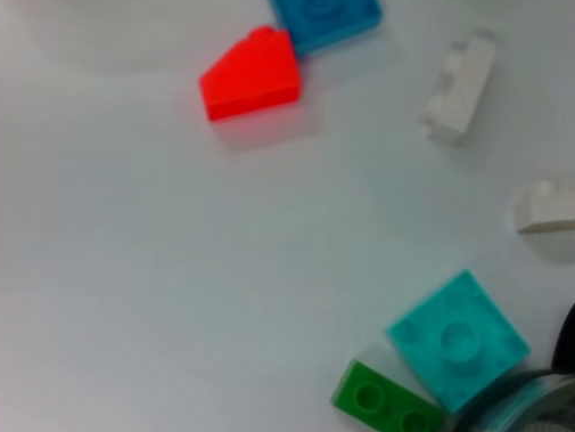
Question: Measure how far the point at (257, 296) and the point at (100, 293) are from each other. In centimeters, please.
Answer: 5.1 centimeters.

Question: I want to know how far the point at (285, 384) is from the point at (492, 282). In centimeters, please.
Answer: 7.6 centimeters.

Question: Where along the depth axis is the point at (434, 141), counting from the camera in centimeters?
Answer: 23.8 centimeters.

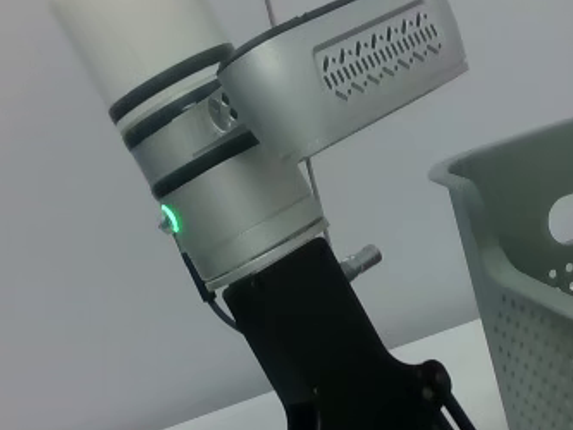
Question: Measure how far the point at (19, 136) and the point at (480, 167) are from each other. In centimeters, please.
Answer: 38.4 centimeters.

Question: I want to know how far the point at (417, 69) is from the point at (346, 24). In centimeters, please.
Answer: 3.5 centimeters.

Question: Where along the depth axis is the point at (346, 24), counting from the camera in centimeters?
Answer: 39.0 centimeters.

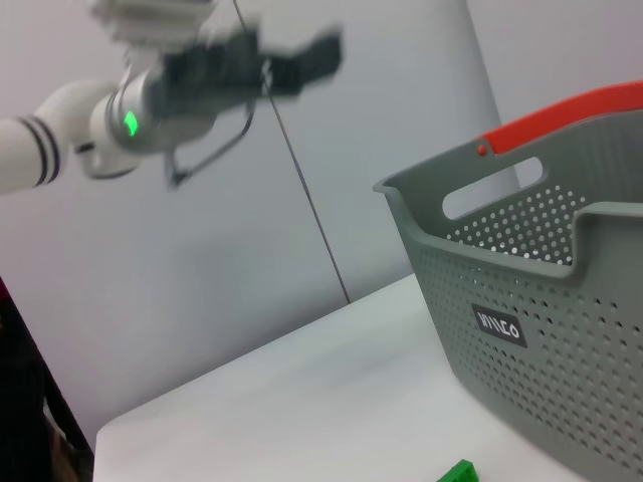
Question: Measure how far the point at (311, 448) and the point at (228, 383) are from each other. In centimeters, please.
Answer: 23.7 centimeters.

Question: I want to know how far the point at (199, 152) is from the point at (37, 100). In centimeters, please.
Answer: 19.7 centimeters.

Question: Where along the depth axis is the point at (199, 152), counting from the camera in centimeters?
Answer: 80.3 centimeters.

